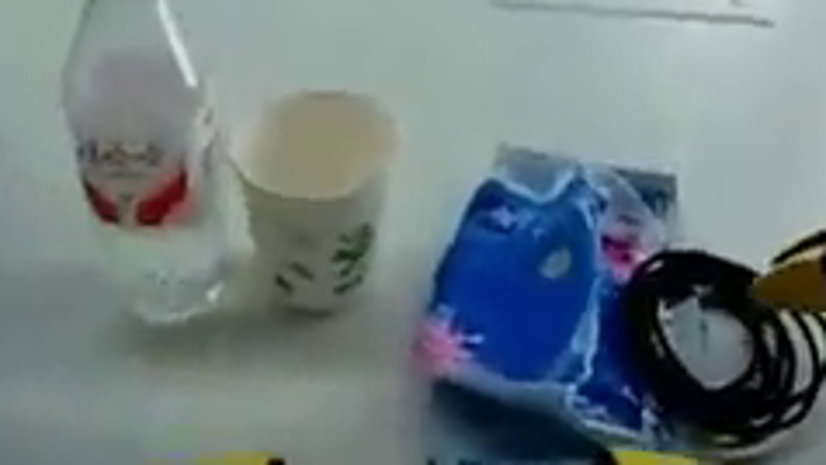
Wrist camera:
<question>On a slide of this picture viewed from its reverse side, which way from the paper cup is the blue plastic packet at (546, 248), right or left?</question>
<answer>left</answer>
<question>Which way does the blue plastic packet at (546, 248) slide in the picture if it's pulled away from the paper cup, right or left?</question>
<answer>right</answer>
